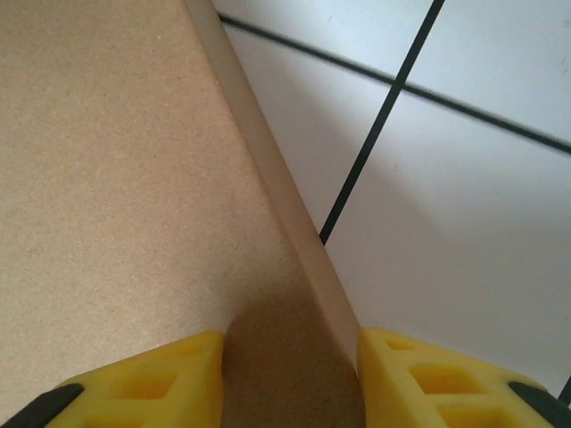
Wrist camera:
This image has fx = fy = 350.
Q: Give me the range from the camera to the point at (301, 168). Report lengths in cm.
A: 14.4 centimetres.
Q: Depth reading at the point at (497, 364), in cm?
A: 12.5 centimetres.
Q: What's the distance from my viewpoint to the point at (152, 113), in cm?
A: 10.2 centimetres.
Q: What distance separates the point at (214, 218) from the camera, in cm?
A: 9.7 centimetres.
